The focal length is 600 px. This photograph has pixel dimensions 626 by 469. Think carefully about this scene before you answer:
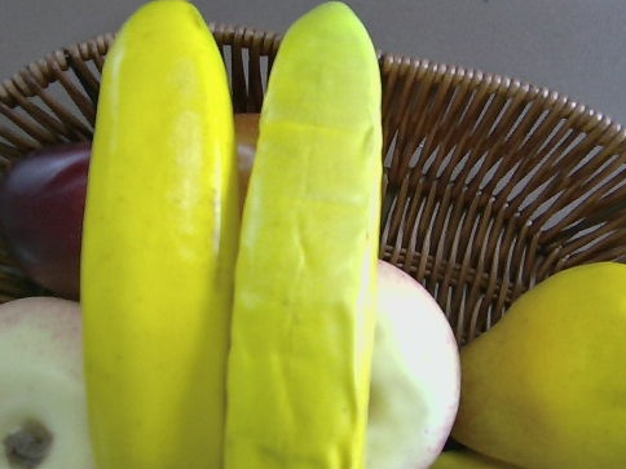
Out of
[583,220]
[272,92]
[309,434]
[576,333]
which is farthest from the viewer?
[583,220]

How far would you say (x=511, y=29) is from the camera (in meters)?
0.249

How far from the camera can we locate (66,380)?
0.169 m

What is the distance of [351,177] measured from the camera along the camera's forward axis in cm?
14.4

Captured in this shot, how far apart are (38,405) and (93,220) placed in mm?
60

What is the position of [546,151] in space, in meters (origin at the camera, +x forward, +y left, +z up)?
(0.218, -0.084, 0.030)

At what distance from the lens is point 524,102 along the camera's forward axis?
8.13 inches

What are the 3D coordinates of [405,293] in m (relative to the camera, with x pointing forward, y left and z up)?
(0.184, -0.028, -0.018)

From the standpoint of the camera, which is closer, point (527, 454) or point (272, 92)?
point (272, 92)

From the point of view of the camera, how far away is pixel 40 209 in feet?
0.616

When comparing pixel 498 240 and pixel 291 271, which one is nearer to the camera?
pixel 291 271

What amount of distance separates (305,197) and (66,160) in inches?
3.61

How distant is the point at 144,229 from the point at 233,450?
0.184ft

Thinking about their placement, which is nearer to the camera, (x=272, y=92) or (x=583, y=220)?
(x=272, y=92)

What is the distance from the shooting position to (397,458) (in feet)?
0.561

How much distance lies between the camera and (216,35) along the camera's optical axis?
0.198 meters

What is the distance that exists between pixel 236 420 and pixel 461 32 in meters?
0.185

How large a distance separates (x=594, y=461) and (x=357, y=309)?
95 mm

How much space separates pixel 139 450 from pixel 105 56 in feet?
0.433

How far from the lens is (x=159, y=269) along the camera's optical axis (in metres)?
0.142

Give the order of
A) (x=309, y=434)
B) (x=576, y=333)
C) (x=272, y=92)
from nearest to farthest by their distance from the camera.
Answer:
(x=309, y=434), (x=272, y=92), (x=576, y=333)

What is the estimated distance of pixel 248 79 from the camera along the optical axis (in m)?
0.213

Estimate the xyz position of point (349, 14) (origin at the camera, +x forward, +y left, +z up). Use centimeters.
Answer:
(17.1, -1.1, 6.4)
